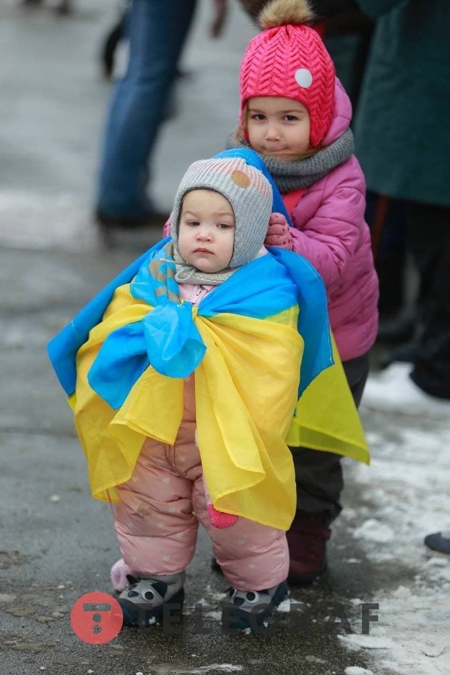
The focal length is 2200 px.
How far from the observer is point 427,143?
8.87 metres

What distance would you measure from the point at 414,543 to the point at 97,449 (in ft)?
5.54

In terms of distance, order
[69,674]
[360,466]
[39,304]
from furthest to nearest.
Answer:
[39,304] > [360,466] > [69,674]

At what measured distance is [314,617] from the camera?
5.87 m

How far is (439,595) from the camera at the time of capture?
6172 mm

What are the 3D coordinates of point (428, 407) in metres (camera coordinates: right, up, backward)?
(0.83, -0.29, -8.98)

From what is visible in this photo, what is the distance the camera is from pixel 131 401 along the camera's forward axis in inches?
201

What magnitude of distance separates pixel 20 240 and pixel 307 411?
6.67 meters

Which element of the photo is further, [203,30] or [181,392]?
[203,30]

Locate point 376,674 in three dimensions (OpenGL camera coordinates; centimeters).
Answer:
(37, -82, -532)

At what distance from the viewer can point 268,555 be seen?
547 centimetres

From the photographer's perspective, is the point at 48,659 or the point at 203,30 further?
the point at 203,30

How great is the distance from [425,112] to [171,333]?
161 inches

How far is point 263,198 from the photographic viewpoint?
5227 millimetres

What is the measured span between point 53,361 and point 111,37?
1399cm

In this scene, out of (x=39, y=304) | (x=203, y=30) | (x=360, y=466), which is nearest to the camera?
(x=360, y=466)

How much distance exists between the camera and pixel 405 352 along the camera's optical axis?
32.1ft

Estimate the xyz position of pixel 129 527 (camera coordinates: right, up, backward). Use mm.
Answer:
(-239, -475, -5496)

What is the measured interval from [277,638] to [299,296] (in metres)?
0.91

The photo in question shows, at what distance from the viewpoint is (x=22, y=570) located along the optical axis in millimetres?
6094

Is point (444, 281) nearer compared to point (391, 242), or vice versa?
point (444, 281)

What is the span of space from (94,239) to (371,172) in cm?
359

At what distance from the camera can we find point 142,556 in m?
5.49
